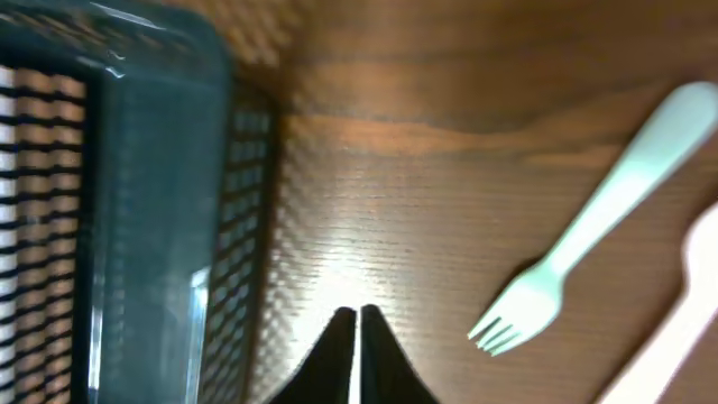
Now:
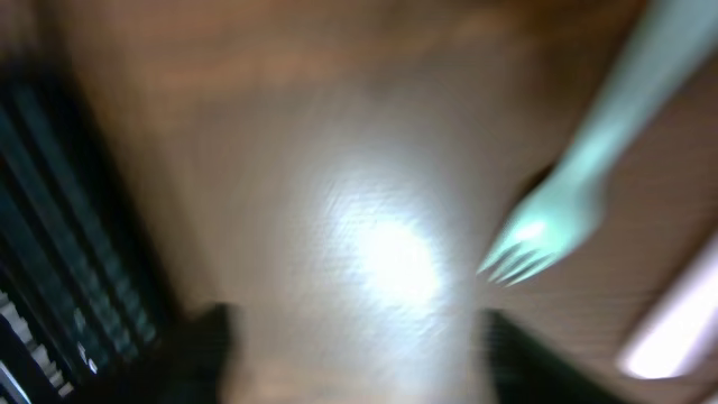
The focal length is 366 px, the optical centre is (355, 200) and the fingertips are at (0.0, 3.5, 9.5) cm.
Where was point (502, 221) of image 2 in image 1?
[494, 296]
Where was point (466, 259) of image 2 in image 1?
[459, 327]
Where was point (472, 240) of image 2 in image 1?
[468, 309]
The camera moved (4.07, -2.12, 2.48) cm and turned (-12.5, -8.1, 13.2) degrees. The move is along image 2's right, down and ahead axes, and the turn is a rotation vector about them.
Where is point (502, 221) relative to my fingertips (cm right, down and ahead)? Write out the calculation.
Same point in image 1: (494, 296)
Lens distortion: small
Without the rotation = (494, 296) rotated by (12.5, 8.1, -13.2) degrees = (563, 177)
Shift in x = 563 - 502 = 61 px
Pixels from centre = 563 - 355 = 208 px
Depth = (focal length × move right - pixels from centre × move ahead) / shift = (366 × 4.07 - 208 × 2.48) / 61 = (1489.62 - 515.84) / 61 = 973.78 / 61 = 16.0 cm
Right of the camera = (x - centre x) × depth / focal length = (502 - 355) × 16.0 / 366 = 6.4 cm
Down from the camera = (y - centre y) × depth / focal length = (221 - 200) × 16.0 / 366 = 0.9 cm
Offset = (right, down, depth) - fingertips = (6.4, 0.9, 16.0) - (0.0, 3.5, 9.5) = (6.4, -2.6, 6.5) cm
Would the fingertips close on that exact spot? no
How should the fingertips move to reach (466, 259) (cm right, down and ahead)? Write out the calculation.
Same point in image 1: (459, 327)
Lens distortion: small
Without the rotation = (459, 327) rotated by (12.5, 8.1, -13.2) degrees = (529, 215)
Shift in x = 529 - 466 = 63 px
Pixels from centre = 529 - 355 = 174 px
Depth = (focal length × move right - pixels from centre × move ahead) / shift = (366 × 4.07 - 174 × 2.48) / 63 = (1489.62 - 431.52) / 63 = 1058.1 / 63 = 16.8 cm
Right of the camera = (x - centre x) × depth / focal length = (466 - 355) × 16.8 / 366 = 5.1 cm
Down from the camera = (y - centre y) × depth / focal length = (259 - 200) × 16.8 / 366 = 2.7 cm
Offset = (right, down, depth) - fingertips = (5.1, 2.7, 16.8) - (0.0, 3.5, 9.5) = (5.1, -0.8, 7.3) cm
Would the fingertips close on that exact spot? no
